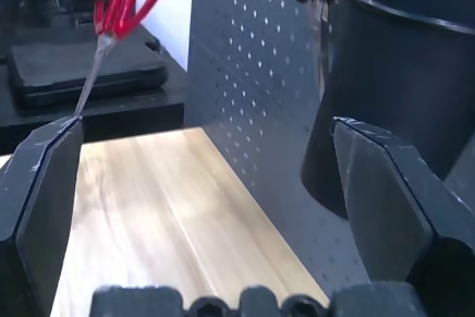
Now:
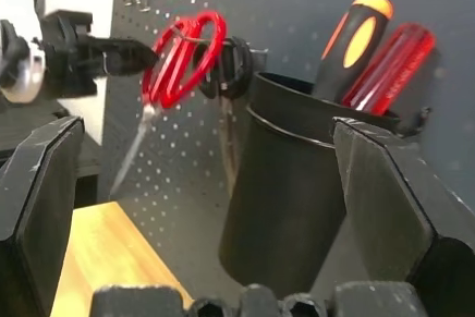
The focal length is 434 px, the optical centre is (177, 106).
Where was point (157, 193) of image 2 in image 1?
[242, 117]
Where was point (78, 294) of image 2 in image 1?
[159, 214]
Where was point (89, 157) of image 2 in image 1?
[175, 85]
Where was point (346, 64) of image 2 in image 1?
out of view
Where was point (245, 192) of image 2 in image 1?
[337, 97]
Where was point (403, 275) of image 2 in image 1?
on the gripper
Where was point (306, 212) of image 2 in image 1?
[418, 123]
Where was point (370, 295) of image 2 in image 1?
on the gripper
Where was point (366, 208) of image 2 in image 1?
on the gripper
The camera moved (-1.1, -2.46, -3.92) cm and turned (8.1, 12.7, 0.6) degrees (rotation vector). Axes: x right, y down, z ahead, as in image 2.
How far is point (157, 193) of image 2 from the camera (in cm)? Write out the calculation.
In image 1: (242, 117)
Lens distortion: small
Corrected for the turn = (242, 117) rotated by (-8.1, -12.7, -0.6) degrees = (146, 179)
Shift in y = 179 - 193 = -14 px
Pixels from centre = 179 - 106 = 73 px
Depth = (focal length * move down - pixels from centre * move ahead) / shift = (434 * (-2.46) - 73 * (-3.92)) / (-14) = (-1067.64 - (-286.16)) / (-14) = -781.48 / (-14) = 55.8 cm
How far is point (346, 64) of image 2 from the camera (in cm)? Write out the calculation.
In image 1: out of view, so can't triangulate
Estimated depth: about 24.5 cm
